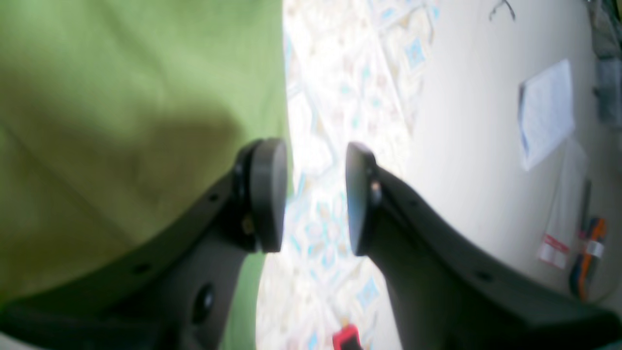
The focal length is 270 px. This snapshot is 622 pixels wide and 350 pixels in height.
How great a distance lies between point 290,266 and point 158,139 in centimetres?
14.8

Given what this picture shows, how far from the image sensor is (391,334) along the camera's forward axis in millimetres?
318

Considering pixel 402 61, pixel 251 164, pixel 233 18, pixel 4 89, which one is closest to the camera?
pixel 251 164

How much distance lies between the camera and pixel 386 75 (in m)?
0.276

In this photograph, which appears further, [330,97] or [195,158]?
[330,97]

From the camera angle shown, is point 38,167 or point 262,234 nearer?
point 262,234

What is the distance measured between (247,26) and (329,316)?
270 mm

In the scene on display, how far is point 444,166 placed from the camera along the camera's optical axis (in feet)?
1.126

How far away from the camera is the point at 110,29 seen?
155 millimetres

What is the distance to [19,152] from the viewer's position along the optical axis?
0.141 m

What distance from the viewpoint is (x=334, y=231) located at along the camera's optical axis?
10.23 inches

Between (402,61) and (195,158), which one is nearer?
(195,158)

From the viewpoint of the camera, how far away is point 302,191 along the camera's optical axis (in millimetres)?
238

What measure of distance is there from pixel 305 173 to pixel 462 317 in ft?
0.623

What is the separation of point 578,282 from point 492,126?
528 mm

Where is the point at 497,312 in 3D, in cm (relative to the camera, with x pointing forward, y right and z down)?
(4.7, 3.3, 2.4)

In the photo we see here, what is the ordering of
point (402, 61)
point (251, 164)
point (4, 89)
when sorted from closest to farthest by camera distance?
point (251, 164) < point (4, 89) < point (402, 61)

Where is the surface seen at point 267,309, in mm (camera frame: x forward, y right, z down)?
(232, -38, 117)

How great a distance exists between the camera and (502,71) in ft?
1.308

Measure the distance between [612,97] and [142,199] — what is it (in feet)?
3.285

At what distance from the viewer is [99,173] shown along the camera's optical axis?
16.0 centimetres

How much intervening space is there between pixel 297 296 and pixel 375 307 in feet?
0.351

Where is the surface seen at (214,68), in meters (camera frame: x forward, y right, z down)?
(0.188, -0.069, -0.075)
